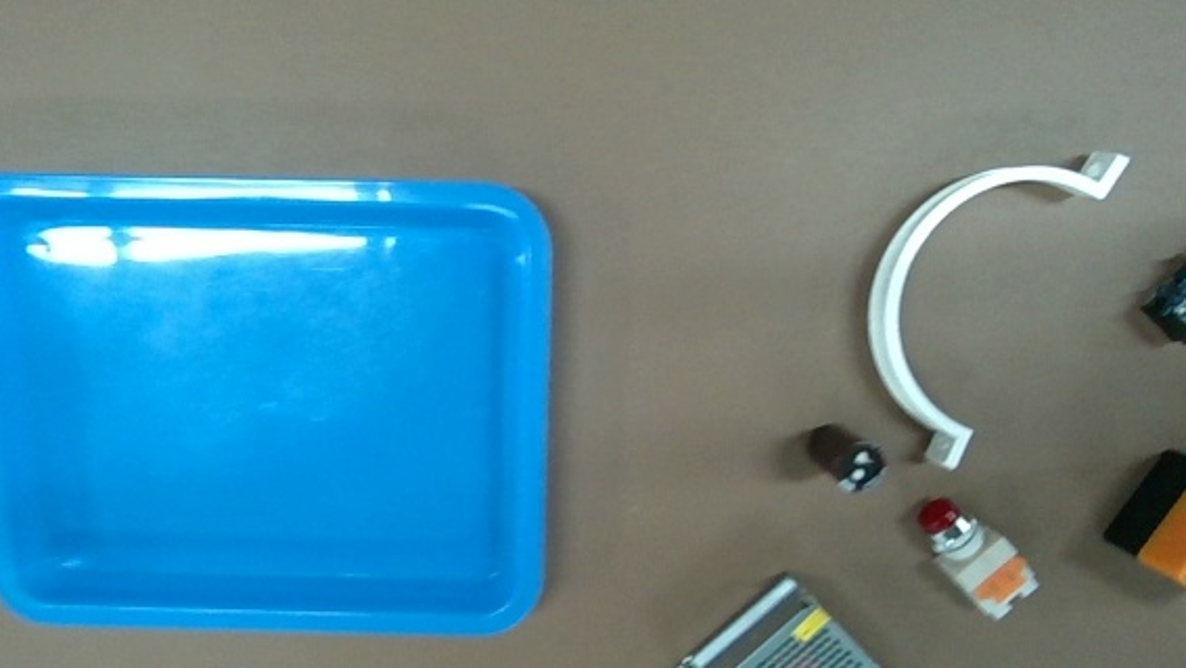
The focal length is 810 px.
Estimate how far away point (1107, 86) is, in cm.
46.4
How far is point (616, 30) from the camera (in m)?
0.453
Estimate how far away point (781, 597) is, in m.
0.507
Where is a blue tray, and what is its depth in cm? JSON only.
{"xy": [256, 398], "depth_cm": 49.0}
